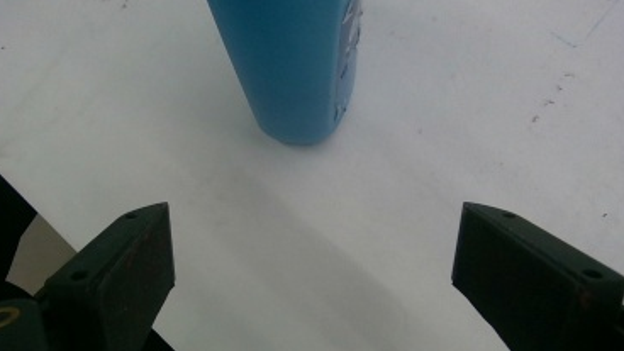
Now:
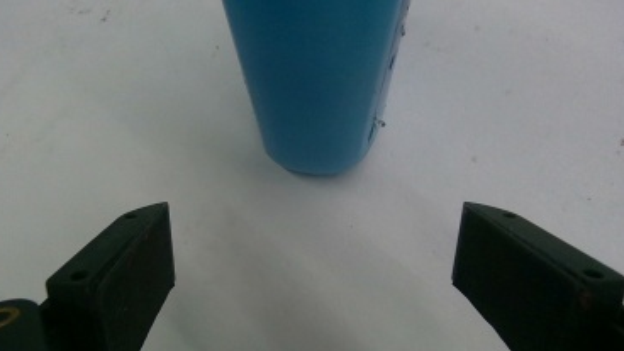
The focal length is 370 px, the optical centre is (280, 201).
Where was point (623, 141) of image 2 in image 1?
[534, 118]
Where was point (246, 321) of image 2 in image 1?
[246, 251]
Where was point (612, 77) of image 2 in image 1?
[536, 64]
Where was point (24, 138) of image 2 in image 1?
[69, 111]
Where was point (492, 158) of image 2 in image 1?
[434, 131]
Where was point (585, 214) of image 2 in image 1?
[497, 175]
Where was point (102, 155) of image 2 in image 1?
[133, 126]
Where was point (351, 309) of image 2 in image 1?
[321, 243]
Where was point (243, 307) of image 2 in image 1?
[244, 241]
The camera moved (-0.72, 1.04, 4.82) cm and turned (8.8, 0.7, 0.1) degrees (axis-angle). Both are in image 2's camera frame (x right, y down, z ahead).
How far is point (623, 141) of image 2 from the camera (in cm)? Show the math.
Same point in image 1: (534, 118)
Lens distortion: small
Corrected for the turn = (534, 118) rotated by (-8.8, -0.7, -0.1) degrees = (522, 176)
Parallax in x = 522 - 623 = -101 px
Pixels from centre = 522 - 280 = 242 px
Depth = (focal length × move right - pixels from centre × move ahead) / parallax = (370 × (-0.72) - 242 × 4.82) / (-101) = (-266.4 - 1166.44) / (-101) = -1432.84 / (-101) = 14.2 cm
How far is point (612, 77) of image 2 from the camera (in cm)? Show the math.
Same point in image 1: (536, 64)
Lens distortion: small
Corrected for the turn = (536, 64) rotated by (-8.8, -0.7, -0.1) degrees = (518, 126)
Parallax in x = 518 - 612 = -94 px
Pixels from centre = 518 - 280 = 238 px
Depth = (focal length × move right - pixels from centre × move ahead) / parallax = (370 × (-0.72) - 238 × 4.82) / (-94) = (-266.4 - 1147.16) / (-94) = -1413.56 / (-94) = 15.0 cm
